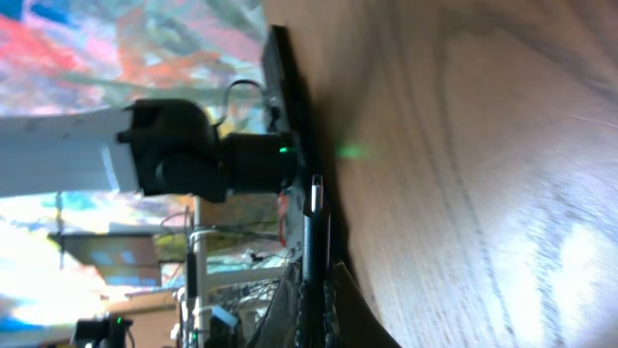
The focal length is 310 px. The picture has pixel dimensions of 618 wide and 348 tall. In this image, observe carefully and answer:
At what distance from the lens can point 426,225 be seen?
18.6 cm

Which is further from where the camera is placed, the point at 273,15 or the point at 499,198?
the point at 273,15

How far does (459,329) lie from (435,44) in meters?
0.16

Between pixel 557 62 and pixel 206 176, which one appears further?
pixel 206 176

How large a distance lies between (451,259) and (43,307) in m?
3.72

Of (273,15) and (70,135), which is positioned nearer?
(70,135)

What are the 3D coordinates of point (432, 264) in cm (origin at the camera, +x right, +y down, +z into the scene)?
(7.3, 5.4, 18.2)

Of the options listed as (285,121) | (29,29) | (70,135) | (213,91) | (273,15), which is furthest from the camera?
(213,91)

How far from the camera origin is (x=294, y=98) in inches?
13.74

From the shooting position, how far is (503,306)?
0.467 feet

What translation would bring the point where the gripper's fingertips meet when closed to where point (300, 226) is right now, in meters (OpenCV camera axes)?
(-0.005, 0.014, 0.189)

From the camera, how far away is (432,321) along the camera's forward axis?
181 millimetres

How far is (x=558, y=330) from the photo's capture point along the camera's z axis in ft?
0.40

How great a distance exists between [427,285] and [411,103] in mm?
111

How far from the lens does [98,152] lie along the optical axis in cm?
23.2

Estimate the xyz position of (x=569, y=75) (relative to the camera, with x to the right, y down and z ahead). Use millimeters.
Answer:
(101, -37, 120)

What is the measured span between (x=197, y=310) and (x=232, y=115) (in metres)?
0.77

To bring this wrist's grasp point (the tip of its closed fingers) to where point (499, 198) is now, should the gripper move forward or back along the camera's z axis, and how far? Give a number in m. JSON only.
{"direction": "forward", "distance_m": 0.050}

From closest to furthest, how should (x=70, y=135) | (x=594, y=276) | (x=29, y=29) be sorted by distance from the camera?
(x=594, y=276) < (x=70, y=135) < (x=29, y=29)

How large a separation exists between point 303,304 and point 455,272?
0.13 metres

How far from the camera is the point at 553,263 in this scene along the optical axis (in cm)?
12.4

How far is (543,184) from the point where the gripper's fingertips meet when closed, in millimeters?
107

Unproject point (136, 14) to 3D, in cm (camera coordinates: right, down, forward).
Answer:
(-40.5, -37.5, 74.1)

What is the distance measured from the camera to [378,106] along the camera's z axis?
232 millimetres

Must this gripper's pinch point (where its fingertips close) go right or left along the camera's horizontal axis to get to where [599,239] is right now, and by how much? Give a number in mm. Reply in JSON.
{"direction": "right", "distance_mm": 105}

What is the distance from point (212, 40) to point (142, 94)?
29.9 centimetres

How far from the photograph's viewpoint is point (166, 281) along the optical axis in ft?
7.96
